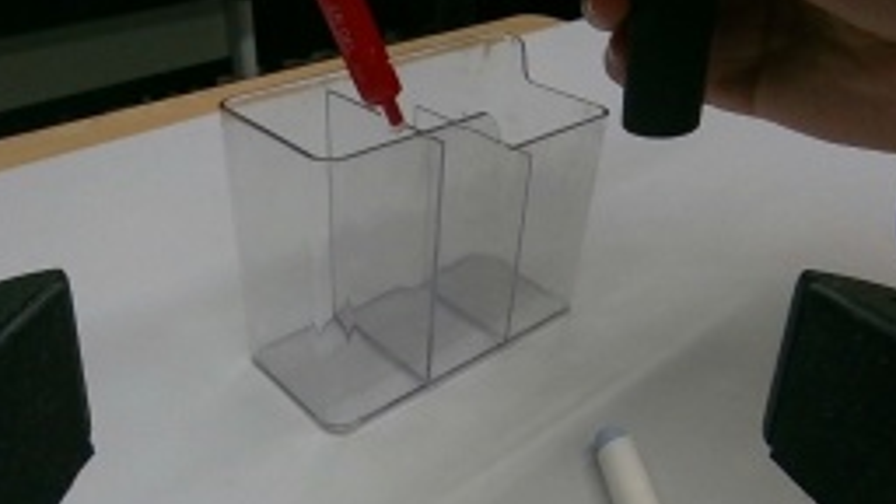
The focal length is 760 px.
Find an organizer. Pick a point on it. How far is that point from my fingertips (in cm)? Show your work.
Where the fingertips would meet: at (438, 349), depth: about 11.2 cm
Organizer: at (411, 225), depth: about 23.6 cm
Forward = object depth - fingertip depth = 23.6 - 11.2 = 12.4 cm
Right of the fingertips: about 0.3 cm
Down from the fingertips: about -3.6 cm
Straight-line distance = sqrt(forward^2 + right^2 + down^2) = sqrt(12.4^2 + 0.3^2 + (-3.6)^2) = 12.9 cm
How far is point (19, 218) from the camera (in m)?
0.399
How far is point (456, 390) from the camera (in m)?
0.287
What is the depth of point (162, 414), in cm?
27.8
